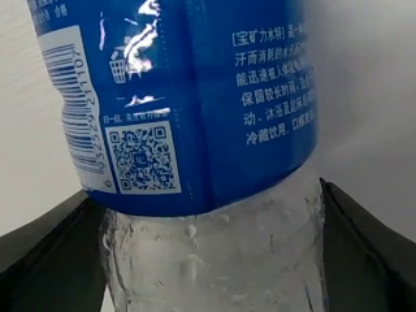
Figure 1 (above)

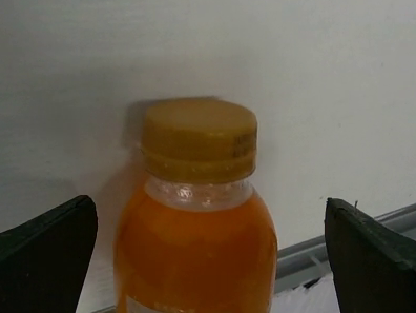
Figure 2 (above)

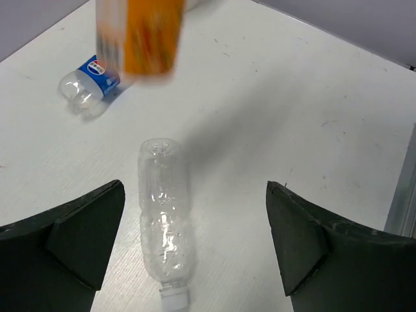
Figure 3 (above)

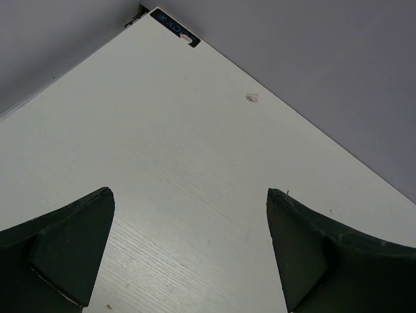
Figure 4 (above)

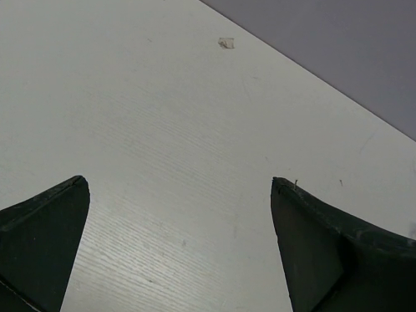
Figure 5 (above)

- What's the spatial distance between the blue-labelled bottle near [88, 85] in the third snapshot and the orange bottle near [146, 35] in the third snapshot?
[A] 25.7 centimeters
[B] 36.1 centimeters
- A
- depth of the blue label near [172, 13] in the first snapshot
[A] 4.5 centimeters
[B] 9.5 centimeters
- B
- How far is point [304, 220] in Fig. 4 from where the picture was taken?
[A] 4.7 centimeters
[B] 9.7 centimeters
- B
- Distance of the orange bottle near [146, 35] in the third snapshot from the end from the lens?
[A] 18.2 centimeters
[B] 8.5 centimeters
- A
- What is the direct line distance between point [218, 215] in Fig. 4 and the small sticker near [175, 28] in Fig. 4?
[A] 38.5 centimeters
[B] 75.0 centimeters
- A
